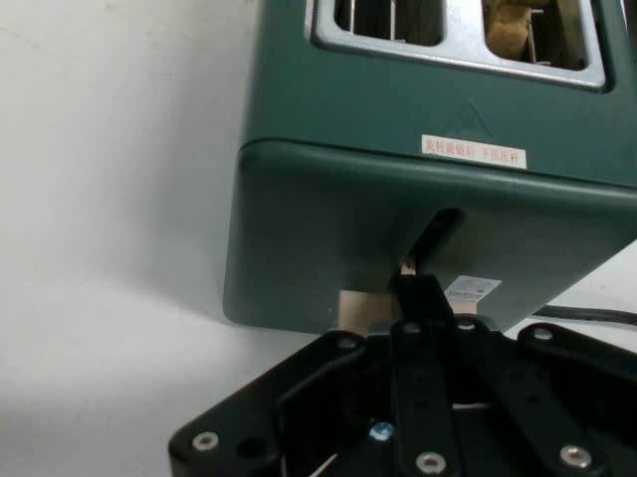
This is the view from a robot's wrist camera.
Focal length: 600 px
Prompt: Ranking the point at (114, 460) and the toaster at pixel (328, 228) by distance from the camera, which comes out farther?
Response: the point at (114, 460)

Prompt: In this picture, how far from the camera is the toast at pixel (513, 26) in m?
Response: ~0.22 m

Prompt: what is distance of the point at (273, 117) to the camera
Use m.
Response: ~0.17 m

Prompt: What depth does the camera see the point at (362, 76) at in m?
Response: ~0.18 m

